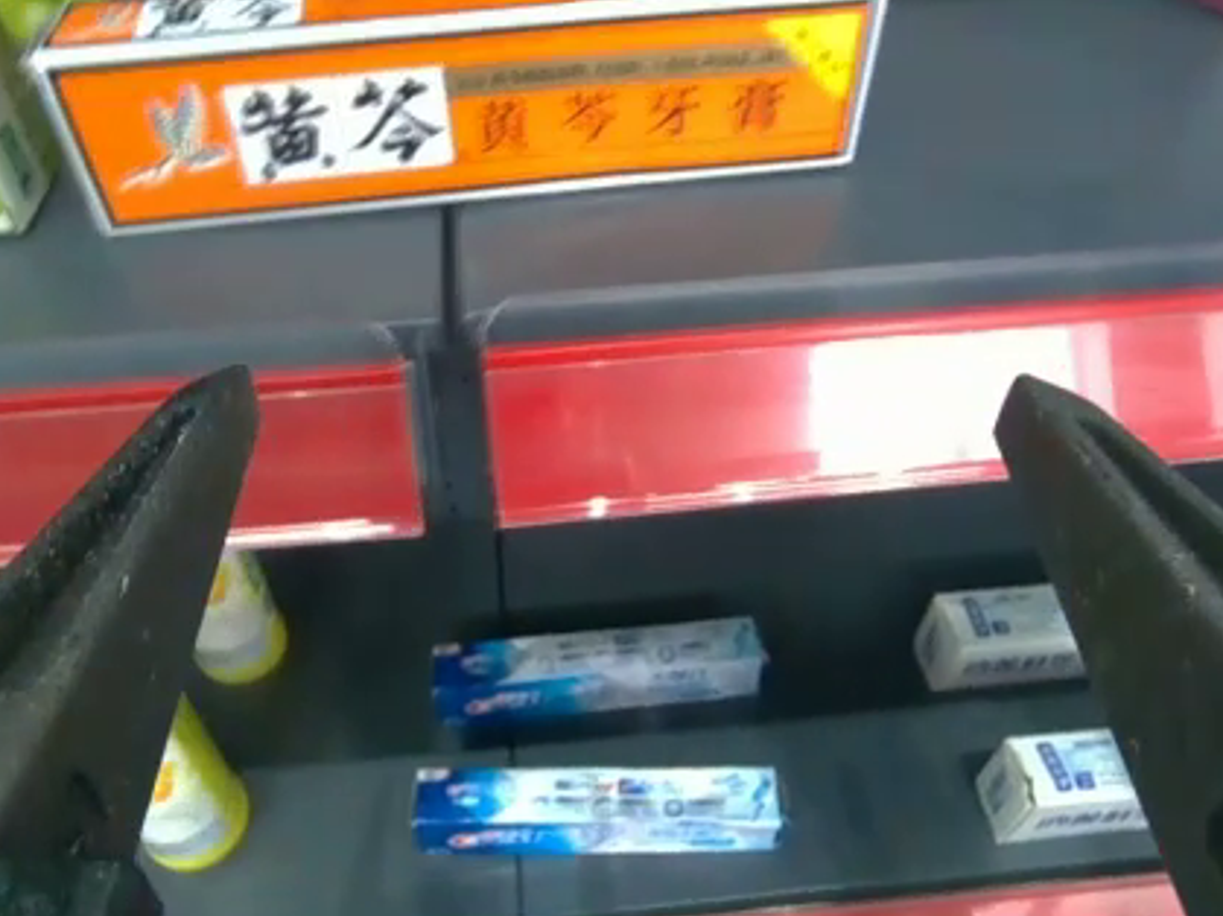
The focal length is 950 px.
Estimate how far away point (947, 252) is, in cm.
21.7
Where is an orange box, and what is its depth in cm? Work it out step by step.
Location: (658, 65)
Endpoints: (55, 121), (872, 47)
Size in the image = sqrt((872 - 55)**2 + (121 - 47)**2) = 820 px
Actual size ~ 18.9 cm
Distance = focal length * actual size / size in the image = 950 * 18.9 / 820 = 21.9 cm
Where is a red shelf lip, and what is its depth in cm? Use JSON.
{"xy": [774, 412], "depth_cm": 21.7}
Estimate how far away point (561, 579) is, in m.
0.679
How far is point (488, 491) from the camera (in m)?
0.222
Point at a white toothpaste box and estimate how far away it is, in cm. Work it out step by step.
Location: (1055, 786)
Endpoints: (1053, 736), (1064, 835)
Size in the image = sqrt((1064 - 1053)**2 + (835 - 736)**2) = 100 px
Actual size ~ 5.4 cm
Distance = focal length * actual size / size in the image = 950 * 5.4 / 100 = 51.3 cm
